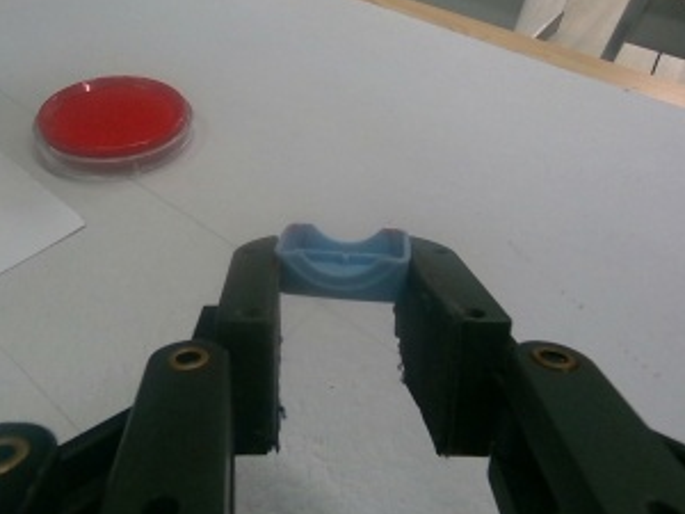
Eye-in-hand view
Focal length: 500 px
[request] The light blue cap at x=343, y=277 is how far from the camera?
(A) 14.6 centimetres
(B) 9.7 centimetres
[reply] B
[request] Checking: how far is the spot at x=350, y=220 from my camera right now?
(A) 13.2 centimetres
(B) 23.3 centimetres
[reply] B
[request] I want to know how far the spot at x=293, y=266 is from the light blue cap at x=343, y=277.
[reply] 1.0 centimetres
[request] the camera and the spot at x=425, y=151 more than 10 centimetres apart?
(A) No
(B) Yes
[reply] B
